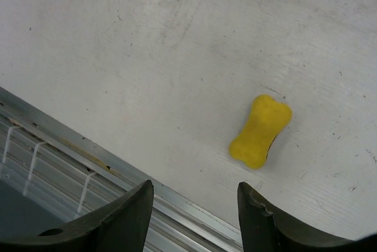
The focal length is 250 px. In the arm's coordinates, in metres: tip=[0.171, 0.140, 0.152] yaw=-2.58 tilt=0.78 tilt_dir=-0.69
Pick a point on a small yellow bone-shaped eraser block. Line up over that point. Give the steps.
Small yellow bone-shaped eraser block: at (260, 131)
Where the gripper would land: (234, 157)
Error right in the picture: about 0.026 m
Error up in the picture: about 0.028 m
Picture right, in the arm's axes = (cos(yaw), sin(yaw)) = (cos(-2.58), sin(-2.58)) = (-0.846, -0.533)
Picture up, in the arm's axes = (-sin(yaw), cos(yaw)) = (0.533, -0.846)
Move = error right * picture right + error up * picture up = 0.026 * (-0.846, -0.533) + 0.028 * (0.533, -0.846) = (-0.007, -0.038) m
Goal = tip + move = (0.171, 0.140) + (-0.007, -0.038) = (0.164, 0.102) m
Length of the move = sqrt((-0.007)^2 + (-0.038)^2) = 0.039 m
Lined up before the move (within 0.02 m)? 0.039 >= 0.02, so no
